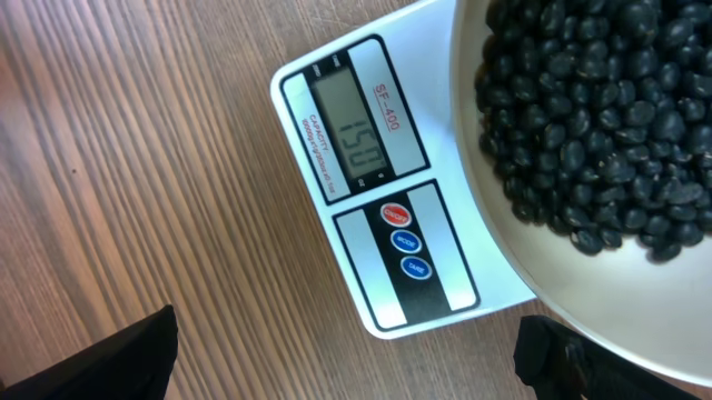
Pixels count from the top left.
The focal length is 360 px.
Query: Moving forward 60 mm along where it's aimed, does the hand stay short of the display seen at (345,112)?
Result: yep
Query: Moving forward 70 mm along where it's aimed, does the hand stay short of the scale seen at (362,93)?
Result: yep
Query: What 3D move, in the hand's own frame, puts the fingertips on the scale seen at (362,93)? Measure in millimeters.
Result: 4 mm to the right, 46 mm up, 105 mm forward
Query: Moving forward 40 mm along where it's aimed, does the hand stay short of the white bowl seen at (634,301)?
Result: nope
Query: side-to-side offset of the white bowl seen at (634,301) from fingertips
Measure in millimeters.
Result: 98 mm to the right
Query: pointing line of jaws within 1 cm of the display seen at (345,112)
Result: nope
